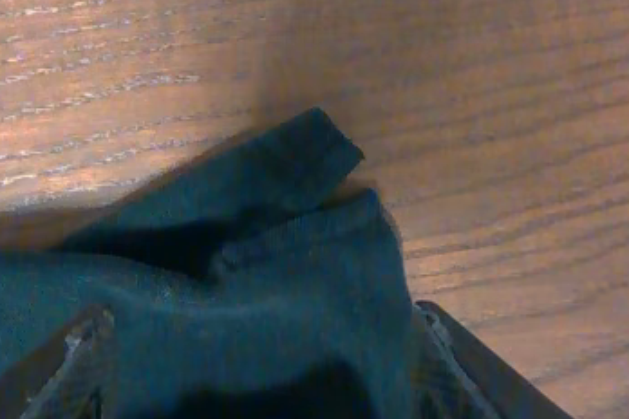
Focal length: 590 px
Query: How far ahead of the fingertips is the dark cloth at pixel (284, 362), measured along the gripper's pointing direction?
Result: 50 mm
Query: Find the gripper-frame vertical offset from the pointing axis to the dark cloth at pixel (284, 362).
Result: 54 mm down
